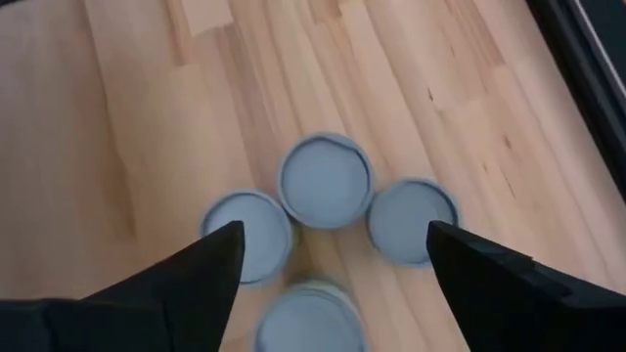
range to the surface at (254,137): 28.2 cm
the surface at (277,292) depth value: 26.3 cm
the surface at (238,87) distance from viewpoint: 28.9 cm
the surface at (277,292) distance from the surface at (41,287): 20.4 cm
depth to the surface at (540,79): 28.1 cm
range to the surface at (41,287): 26.8 cm
the surface at (216,192) distance to camera: 27.7 cm
the surface at (389,154) z-depth: 27.6 cm
